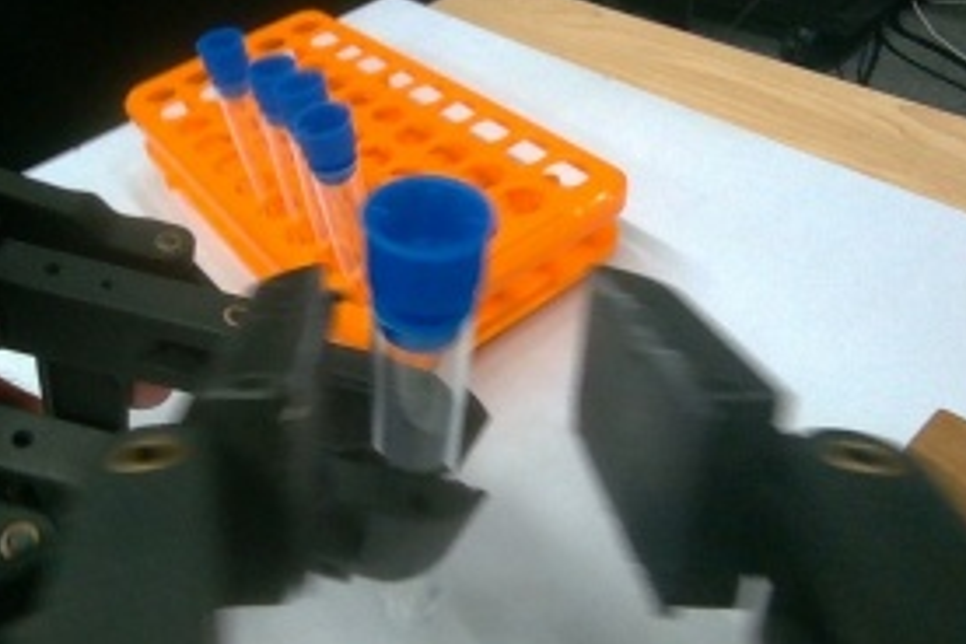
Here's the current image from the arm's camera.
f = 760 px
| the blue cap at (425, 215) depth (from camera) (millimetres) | 94 |
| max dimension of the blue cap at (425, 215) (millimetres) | 22 |
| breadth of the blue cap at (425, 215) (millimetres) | 13 |
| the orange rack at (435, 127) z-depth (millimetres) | 328 |
